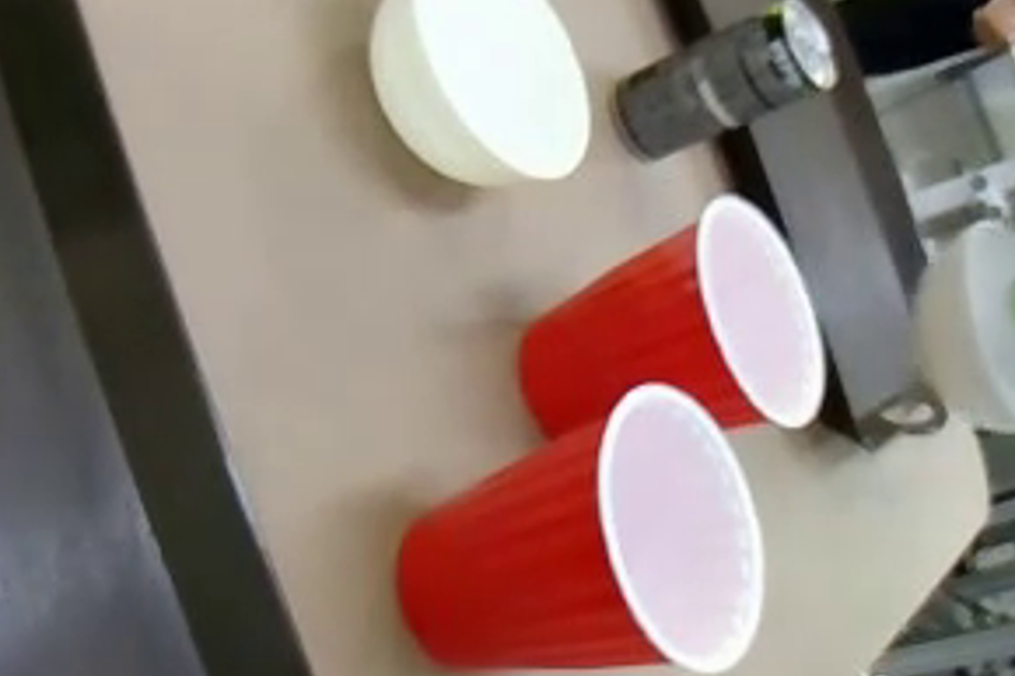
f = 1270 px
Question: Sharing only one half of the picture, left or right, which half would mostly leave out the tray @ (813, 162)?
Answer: Left

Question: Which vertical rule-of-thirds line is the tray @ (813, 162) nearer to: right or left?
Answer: Right

